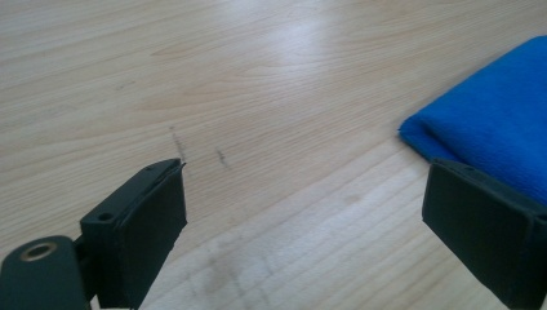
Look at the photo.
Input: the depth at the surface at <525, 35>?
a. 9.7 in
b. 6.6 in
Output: a
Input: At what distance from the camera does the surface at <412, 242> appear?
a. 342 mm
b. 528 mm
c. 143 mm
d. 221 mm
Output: c
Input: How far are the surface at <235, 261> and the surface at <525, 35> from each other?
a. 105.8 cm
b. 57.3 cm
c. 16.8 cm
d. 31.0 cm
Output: d
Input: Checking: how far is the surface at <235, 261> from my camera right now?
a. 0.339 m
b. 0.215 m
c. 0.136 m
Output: c
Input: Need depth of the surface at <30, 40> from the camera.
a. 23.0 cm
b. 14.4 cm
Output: a
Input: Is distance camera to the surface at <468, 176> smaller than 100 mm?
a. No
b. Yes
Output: b
